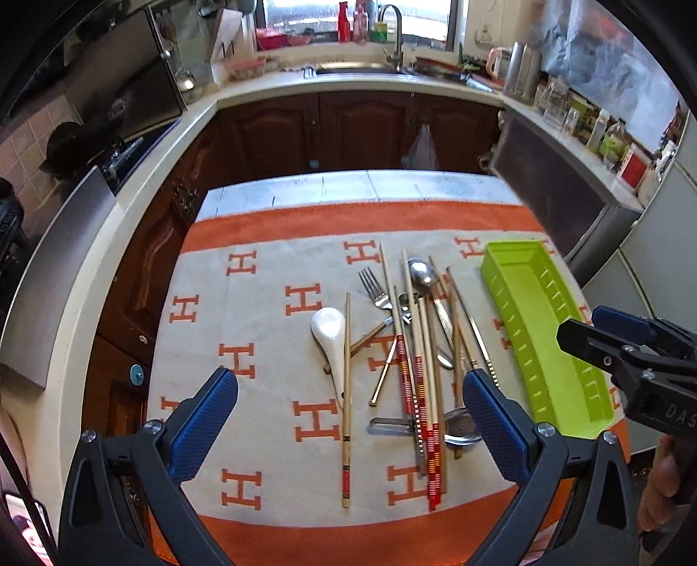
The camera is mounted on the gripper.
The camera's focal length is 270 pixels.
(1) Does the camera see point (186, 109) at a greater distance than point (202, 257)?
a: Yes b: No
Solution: a: Yes
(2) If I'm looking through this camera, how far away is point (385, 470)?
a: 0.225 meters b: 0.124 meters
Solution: a: 0.225 meters
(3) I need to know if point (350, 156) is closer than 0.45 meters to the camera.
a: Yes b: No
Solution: b: No
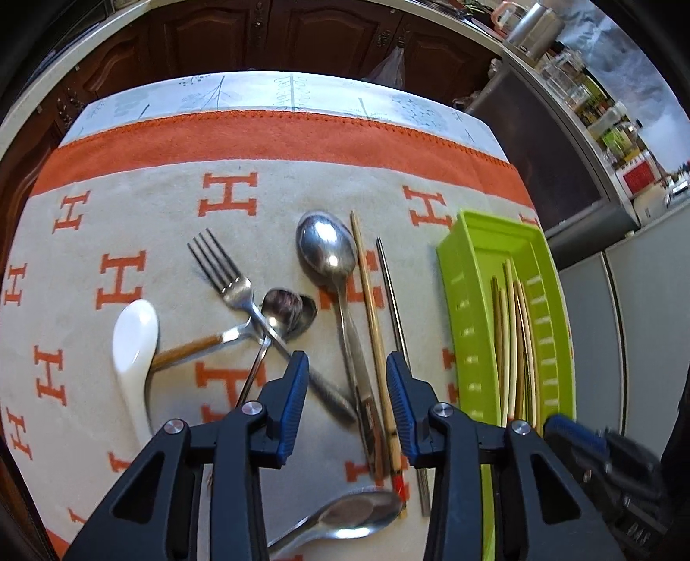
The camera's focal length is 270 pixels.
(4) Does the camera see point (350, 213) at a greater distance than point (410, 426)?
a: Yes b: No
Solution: a: Yes
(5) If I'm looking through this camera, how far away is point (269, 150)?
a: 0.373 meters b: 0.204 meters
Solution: b: 0.204 meters
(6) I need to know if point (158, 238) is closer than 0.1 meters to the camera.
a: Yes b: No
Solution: b: No
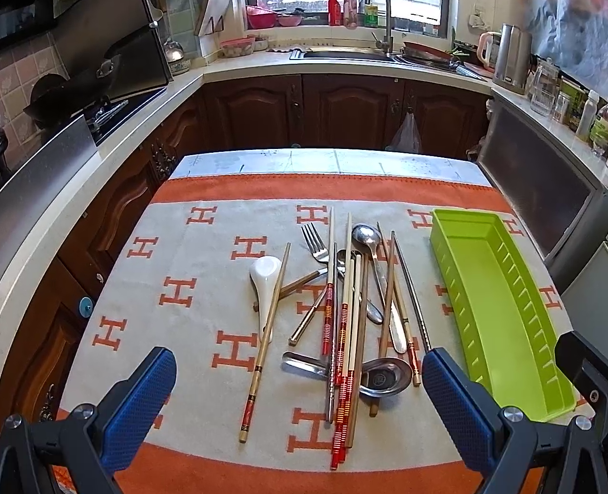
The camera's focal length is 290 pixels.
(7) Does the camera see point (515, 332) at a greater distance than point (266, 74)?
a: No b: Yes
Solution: a: No
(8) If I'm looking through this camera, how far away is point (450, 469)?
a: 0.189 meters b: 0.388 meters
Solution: a: 0.189 meters
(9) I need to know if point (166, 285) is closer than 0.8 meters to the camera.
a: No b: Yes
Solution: b: Yes
